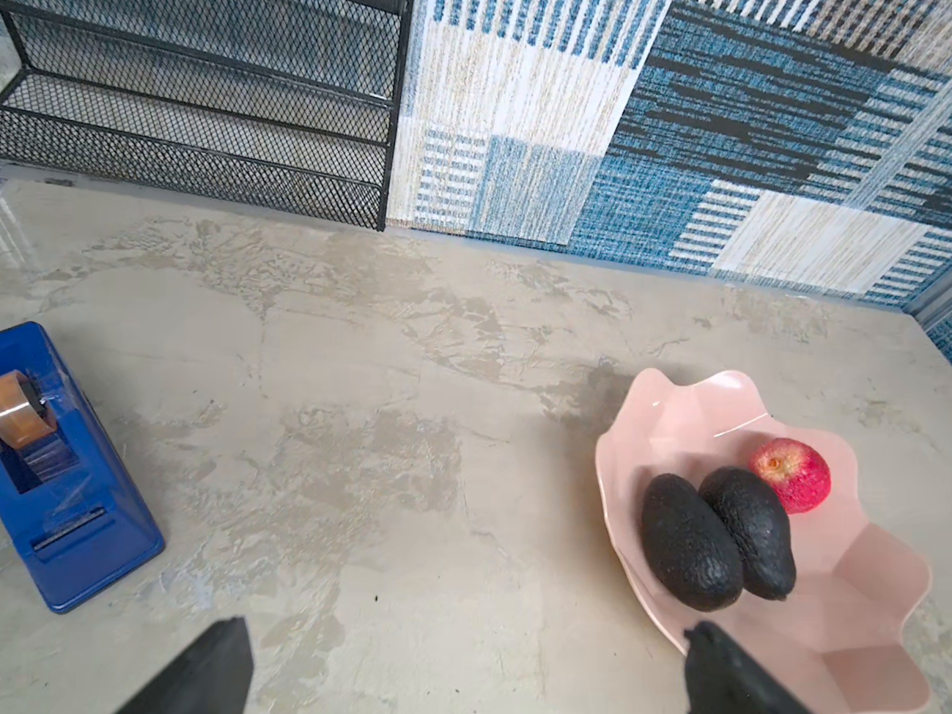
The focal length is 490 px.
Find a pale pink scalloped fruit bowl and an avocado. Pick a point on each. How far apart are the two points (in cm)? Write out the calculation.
Pale pink scalloped fruit bowl: pixel (825, 638), depth ≈ 35.5 cm
Avocado: pixel (693, 559), depth ≈ 33.1 cm
Offset in the image plane ≈ 12.3 cm
Depth offset = 35.5 - 33.1 = 2.4 cm
Straight-line distance = √(offset in the image plane² + depth offset²) = √(12.3² + 2.4²) = 12.5 cm
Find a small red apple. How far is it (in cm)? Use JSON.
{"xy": [786, 462], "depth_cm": 38.8}
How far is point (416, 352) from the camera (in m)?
0.459
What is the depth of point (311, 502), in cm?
35.2
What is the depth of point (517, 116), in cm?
50.5
